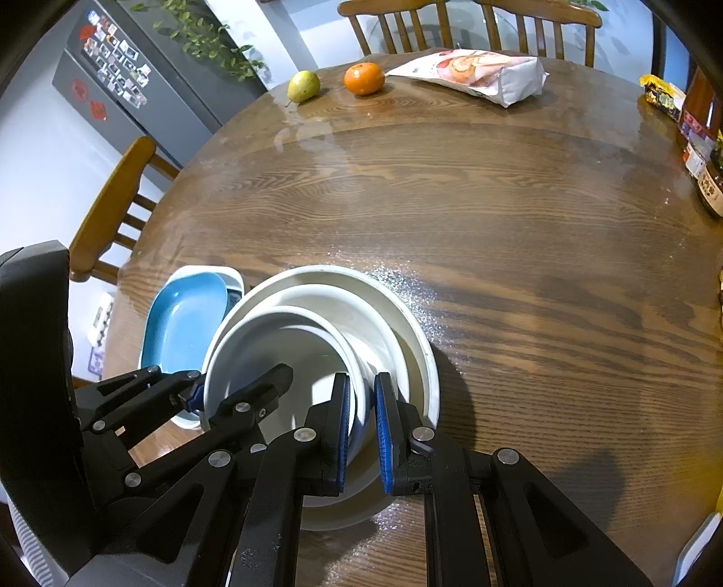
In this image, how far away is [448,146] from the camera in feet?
0.77

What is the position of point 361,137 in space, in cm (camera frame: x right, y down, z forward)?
(0.3, -20.0, 28.2)

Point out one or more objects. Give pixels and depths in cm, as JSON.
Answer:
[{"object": "blue rectangular dish", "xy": [185, 325], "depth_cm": 23.7}, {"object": "inner bowl", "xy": [270, 356], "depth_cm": 14.5}, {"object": "wide outer plate", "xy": [414, 329], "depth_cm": 12.1}]

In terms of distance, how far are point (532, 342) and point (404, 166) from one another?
0.19 m

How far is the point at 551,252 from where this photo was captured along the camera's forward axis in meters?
0.17

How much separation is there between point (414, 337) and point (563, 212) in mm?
175

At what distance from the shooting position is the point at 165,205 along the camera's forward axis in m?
0.43

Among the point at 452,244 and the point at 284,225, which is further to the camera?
the point at 284,225

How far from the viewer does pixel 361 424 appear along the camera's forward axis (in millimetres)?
97

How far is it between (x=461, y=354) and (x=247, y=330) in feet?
0.41

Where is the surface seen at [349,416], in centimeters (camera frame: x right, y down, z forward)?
(-0.4, 3.8, 9.4)

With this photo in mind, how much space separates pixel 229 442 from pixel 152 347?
222 millimetres

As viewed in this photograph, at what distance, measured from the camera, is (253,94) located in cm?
105.0

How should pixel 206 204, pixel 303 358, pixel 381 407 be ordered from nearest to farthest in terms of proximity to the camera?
pixel 381 407 < pixel 303 358 < pixel 206 204

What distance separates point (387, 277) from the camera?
202 mm

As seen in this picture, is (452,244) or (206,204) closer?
(452,244)

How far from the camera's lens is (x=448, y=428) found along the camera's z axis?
0.15m

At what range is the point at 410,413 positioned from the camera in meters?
0.09
